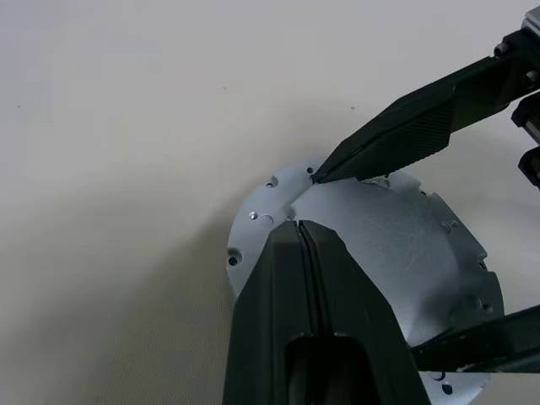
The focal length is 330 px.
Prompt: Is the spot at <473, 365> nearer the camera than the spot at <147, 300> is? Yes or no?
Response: yes

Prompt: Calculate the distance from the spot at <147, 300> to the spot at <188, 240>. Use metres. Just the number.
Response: 0.030

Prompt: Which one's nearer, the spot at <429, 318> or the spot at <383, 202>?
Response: spot at <429, 318>

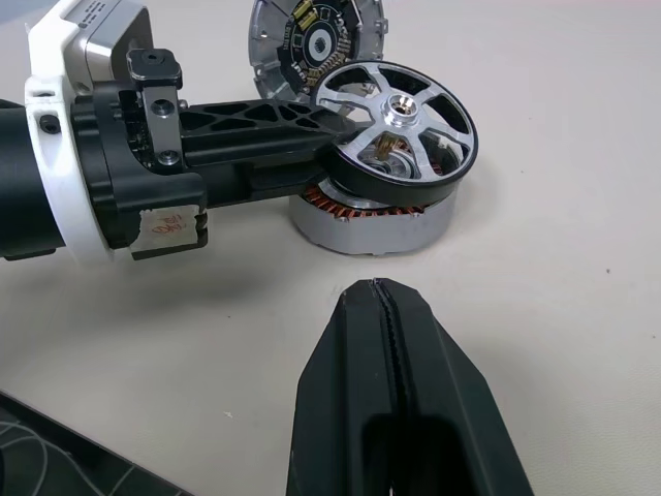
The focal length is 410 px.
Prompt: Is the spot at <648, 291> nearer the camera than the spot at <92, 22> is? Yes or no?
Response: no

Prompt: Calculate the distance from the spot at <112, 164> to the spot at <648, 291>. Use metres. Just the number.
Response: 0.219

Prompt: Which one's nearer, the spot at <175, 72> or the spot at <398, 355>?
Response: spot at <398, 355>

